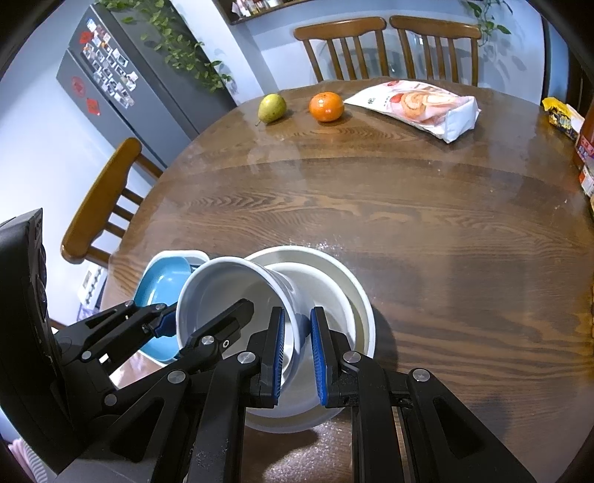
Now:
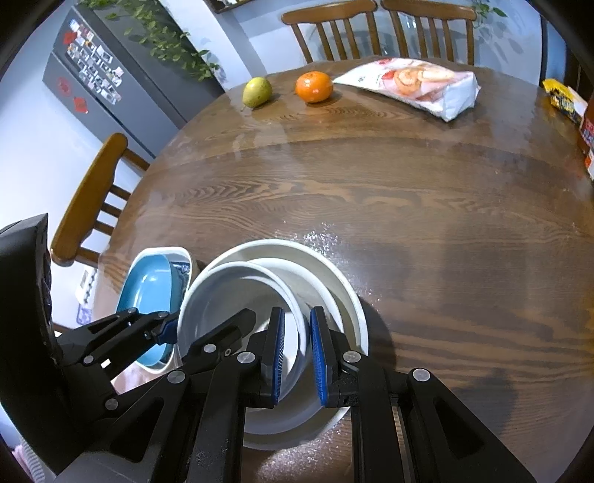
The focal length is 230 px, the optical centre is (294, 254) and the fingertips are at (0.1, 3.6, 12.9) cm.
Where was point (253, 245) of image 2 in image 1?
[268, 251]
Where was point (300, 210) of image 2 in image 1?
[312, 222]
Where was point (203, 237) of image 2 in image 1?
[219, 243]
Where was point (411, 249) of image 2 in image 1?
[410, 258]
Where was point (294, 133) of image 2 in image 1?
[307, 151]
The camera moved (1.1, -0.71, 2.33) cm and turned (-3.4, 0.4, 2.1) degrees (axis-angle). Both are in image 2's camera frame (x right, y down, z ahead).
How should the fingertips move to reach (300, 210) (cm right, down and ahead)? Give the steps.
In image 1: (312, 222)
Lens distortion: small
Without the rotation = (312, 222) rotated by (3.4, -0.4, -2.1) degrees = (309, 207)
Parallax in x = 309 - 300 = 9 px, too small to triangulate
Depth by eye ~ 23.1 cm
Right of the camera = (x - centre x) * depth / focal length = (300 - 294) * 23.1 / 230 = 0.6 cm
Down from the camera = (y - centre y) * depth / focal length = (210 - 254) * 23.1 / 230 = -4.4 cm
From the fingertips = (right, down, depth) - fingertips = (0.6, -4.4, 23.1) - (0.1, 3.6, 12.9) = (0.5, -8.0, 10.2) cm
Is that point where the fingertips would close? no
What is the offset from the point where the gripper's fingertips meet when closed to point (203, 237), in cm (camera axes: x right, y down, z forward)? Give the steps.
In image 1: (219, 243)
Lens distortion: too large to triangulate
Depth by eye ~ 26.8 cm
Right of the camera ~ -11.4 cm
Down from the camera ~ -2.2 cm
From the fingertips = (right, down, depth) - fingertips = (-11.4, -2.2, 26.8) - (0.1, 3.6, 12.9) = (-11.5, -5.8, 13.9) cm
Is that point where the fingertips would close? no
